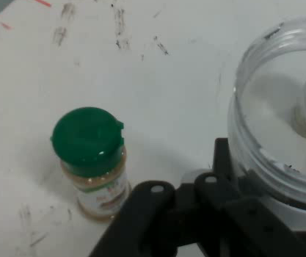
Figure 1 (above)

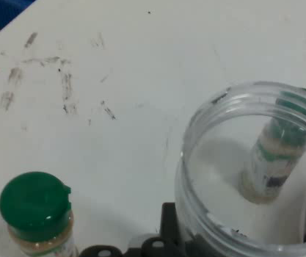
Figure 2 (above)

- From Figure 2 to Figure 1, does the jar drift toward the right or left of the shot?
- right
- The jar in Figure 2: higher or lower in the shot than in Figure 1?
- lower
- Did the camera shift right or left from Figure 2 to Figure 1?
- left
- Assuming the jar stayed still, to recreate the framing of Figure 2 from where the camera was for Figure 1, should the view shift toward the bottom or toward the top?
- toward the top
